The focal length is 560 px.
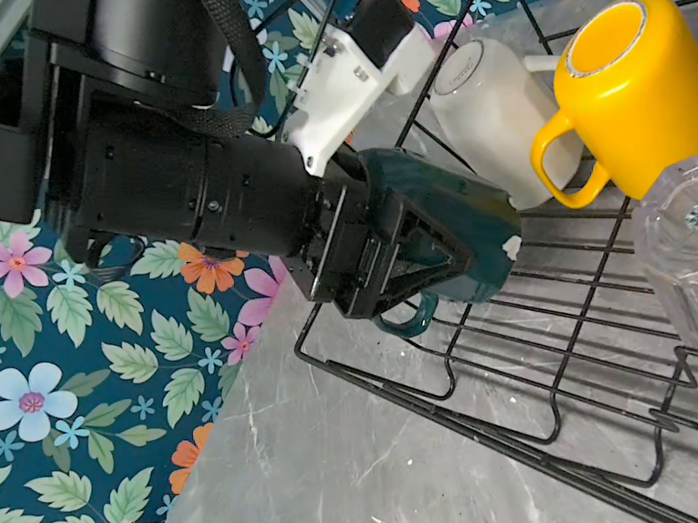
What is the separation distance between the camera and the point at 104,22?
9.75 inches

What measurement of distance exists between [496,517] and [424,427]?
106 millimetres

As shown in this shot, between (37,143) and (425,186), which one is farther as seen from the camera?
(425,186)

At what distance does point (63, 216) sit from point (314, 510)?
0.345 metres

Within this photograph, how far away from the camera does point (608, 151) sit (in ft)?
1.136

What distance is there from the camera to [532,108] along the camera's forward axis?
1.328ft

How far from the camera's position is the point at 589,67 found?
1.074 ft

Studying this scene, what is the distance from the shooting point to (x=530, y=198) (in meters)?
0.440

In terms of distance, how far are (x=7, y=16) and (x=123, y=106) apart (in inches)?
20.36

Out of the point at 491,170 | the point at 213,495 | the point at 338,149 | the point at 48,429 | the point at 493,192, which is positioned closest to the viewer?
the point at 338,149

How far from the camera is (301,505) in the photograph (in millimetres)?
531

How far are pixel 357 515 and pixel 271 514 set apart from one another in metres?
0.130

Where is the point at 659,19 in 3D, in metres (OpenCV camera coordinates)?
(0.173, -0.124, 0.303)

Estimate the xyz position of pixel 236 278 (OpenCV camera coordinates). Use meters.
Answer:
(-0.153, 0.027, 0.848)

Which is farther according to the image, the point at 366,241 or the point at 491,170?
the point at 491,170

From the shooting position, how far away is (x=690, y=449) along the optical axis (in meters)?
0.291

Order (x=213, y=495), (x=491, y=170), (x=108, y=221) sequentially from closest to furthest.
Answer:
(x=108, y=221)
(x=491, y=170)
(x=213, y=495)

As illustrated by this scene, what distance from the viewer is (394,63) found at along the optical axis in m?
0.302

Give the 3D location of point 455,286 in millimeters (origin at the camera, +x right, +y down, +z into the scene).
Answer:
(72, 16, 361)

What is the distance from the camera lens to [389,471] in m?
0.464

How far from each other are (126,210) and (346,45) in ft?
0.421

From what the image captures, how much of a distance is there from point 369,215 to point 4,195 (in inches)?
6.21

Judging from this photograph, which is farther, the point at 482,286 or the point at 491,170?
the point at 491,170
